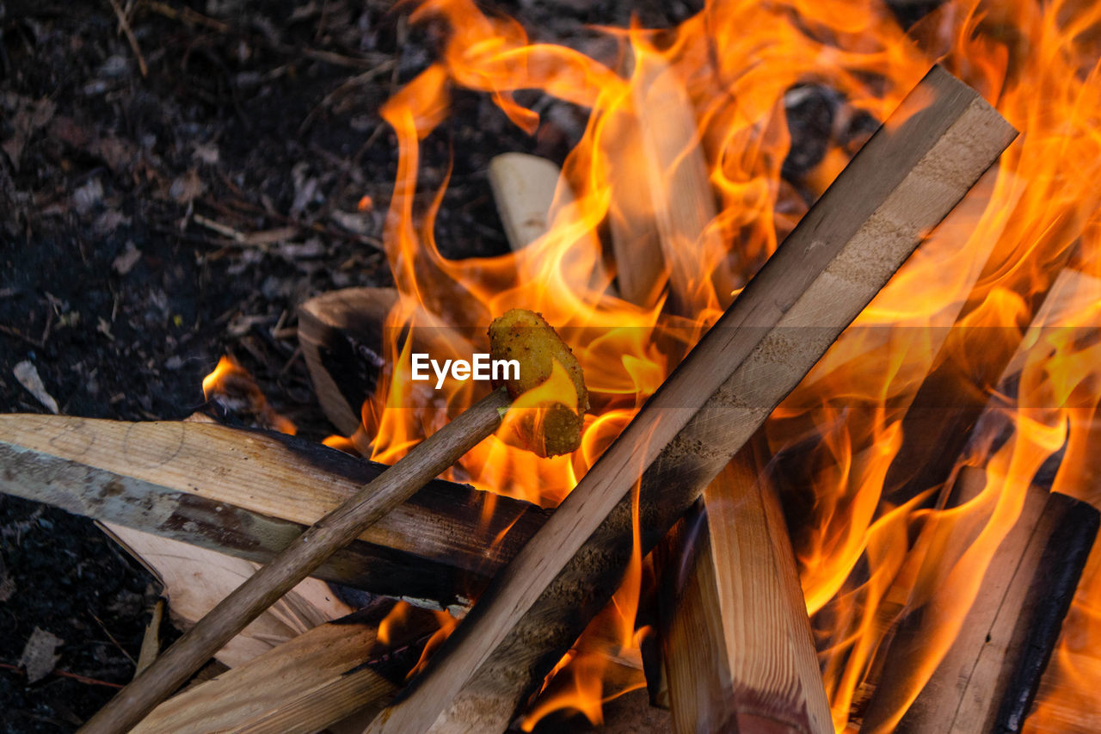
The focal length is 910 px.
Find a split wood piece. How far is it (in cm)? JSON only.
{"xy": [710, 409], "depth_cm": 38.0}
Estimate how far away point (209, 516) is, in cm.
39.5
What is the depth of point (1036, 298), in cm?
46.6
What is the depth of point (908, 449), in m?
0.457
